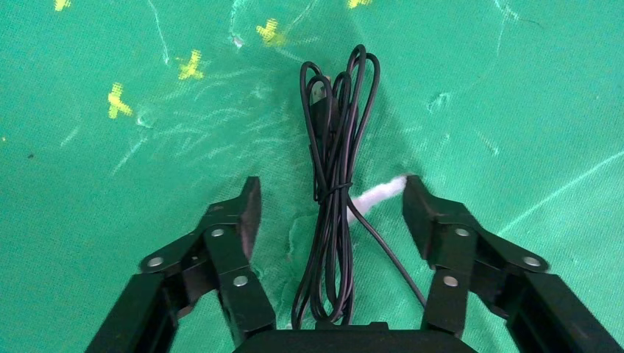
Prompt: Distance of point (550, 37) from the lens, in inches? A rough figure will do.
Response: 7 inches, roughly.

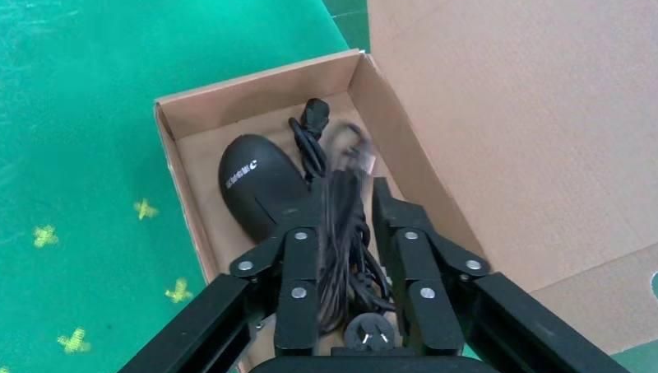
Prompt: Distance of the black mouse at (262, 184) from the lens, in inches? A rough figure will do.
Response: 10 inches, roughly.

